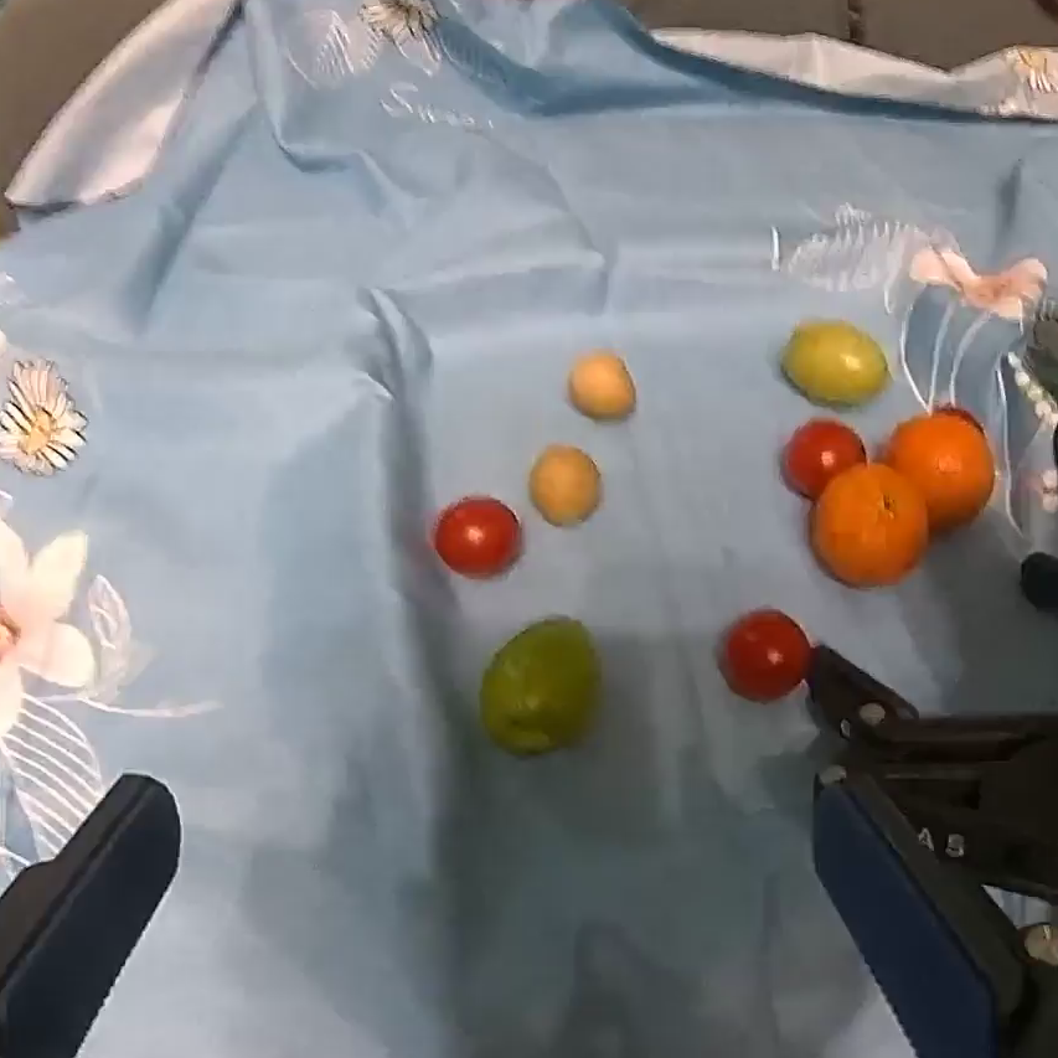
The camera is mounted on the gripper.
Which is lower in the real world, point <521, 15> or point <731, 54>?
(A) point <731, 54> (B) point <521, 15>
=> A
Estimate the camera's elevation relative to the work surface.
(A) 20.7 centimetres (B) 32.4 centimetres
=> A
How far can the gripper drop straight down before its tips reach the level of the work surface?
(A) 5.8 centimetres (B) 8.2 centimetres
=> B
